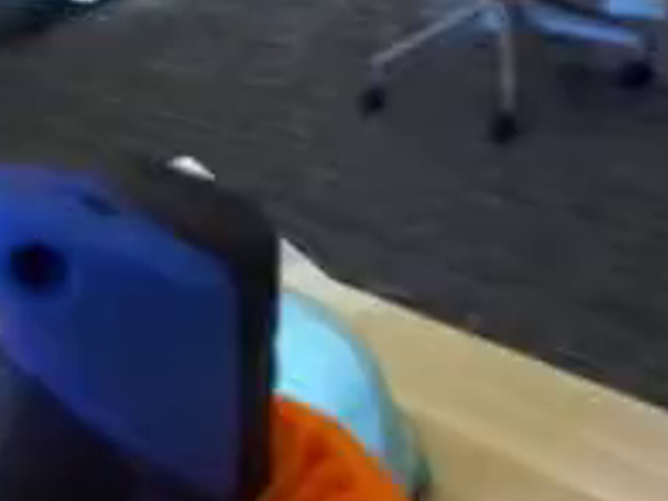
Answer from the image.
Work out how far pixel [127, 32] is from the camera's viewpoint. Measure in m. 4.17
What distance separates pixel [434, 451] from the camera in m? 0.77
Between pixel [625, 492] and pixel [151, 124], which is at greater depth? pixel [151, 124]
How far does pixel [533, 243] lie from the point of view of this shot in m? 2.73
